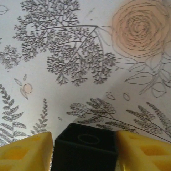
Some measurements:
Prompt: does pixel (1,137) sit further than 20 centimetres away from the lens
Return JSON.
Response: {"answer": false}

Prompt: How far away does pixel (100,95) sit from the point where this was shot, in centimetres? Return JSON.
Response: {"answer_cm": 9.6}

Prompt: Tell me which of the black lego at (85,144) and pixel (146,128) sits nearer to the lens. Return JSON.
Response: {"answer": "black lego at (85,144)"}

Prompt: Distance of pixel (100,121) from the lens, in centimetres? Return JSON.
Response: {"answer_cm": 9.6}

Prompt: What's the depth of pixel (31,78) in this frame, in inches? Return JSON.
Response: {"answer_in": 4.1}

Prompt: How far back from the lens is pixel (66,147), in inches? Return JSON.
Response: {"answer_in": 2.6}

